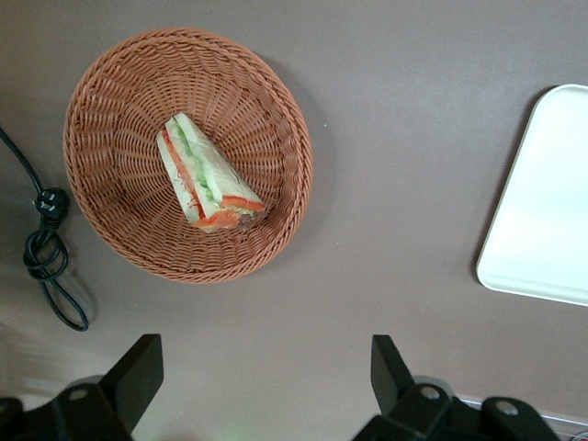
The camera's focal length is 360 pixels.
(1) what's the side-to-side gap from the fingers to the sandwich
Tell me briefly.
Solution: Approximately 6.6 centimetres to the left.
(2) what's the side-to-side gap from the fingers to the reddish-brown wicker basket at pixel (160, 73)
Tell me briefly.
Solution: Approximately 14.6 centimetres to the left.
(3) Tell me the along-axis distance from the gripper's tips to the sandwich. Tell me briefly.
Solution: About 19.5 centimetres along the axis.
(4) How much more must the gripper move forward for its fingers to be level with the reddish-brown wicker basket? Tell me briefly.
Solution: Close to 28.8 centimetres.
